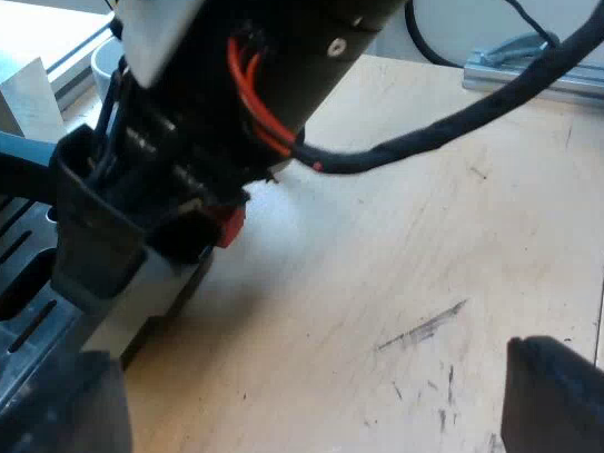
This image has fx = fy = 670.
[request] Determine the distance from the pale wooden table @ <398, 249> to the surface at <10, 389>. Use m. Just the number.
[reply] 0.253
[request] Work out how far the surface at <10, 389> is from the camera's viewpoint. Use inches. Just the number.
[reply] 12.4
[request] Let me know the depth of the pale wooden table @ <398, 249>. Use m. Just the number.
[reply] 0.456
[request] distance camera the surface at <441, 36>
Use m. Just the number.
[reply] 1.192
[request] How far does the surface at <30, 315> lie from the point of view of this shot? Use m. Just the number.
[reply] 0.348
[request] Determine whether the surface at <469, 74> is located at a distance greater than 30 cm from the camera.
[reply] yes
